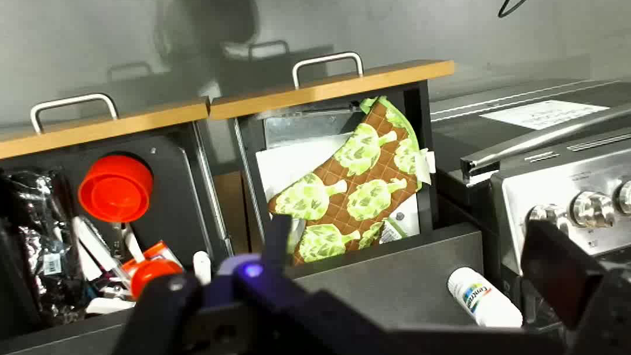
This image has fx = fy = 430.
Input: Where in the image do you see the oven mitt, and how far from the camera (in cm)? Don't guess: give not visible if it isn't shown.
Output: (x=355, y=183), 66.3 centimeters
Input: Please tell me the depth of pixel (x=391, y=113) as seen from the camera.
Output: 64.1 centimeters.
